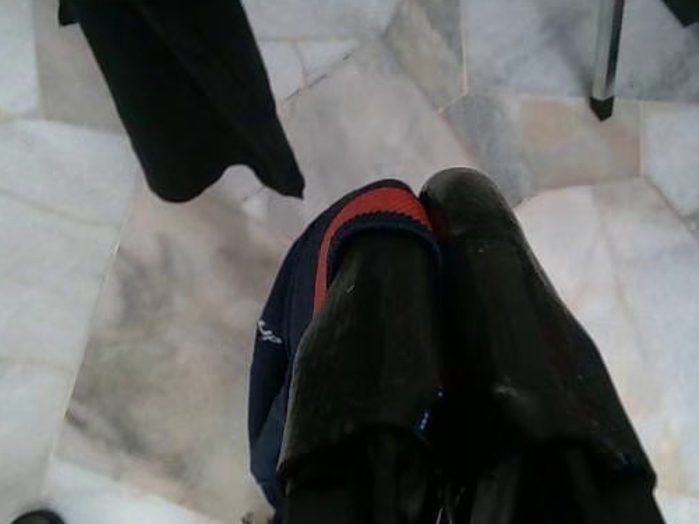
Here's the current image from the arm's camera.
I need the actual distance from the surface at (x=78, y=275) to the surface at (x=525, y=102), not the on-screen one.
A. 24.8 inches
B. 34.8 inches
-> A
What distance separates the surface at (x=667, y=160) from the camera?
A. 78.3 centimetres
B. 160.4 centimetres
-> A
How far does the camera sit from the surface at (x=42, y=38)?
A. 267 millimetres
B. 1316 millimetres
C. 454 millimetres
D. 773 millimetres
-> D
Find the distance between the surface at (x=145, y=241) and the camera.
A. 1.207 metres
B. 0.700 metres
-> B
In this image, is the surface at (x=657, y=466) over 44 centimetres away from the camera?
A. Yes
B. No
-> A
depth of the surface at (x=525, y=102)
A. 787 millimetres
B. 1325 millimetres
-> A
